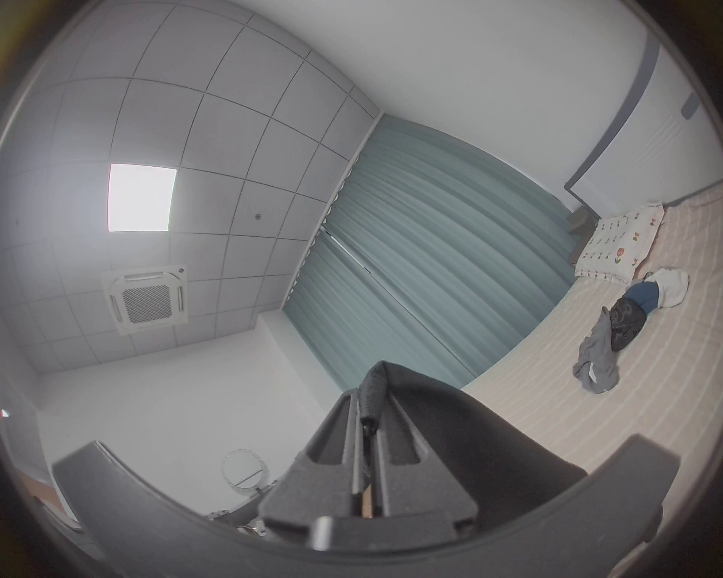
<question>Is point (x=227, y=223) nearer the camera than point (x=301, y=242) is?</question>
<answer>Yes.</answer>
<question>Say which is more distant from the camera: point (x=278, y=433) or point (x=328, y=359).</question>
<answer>Point (x=328, y=359).</answer>
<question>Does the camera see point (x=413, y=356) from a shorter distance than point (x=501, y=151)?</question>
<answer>No.</answer>
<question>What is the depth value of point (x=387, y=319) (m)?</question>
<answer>About 2.15 m.</answer>
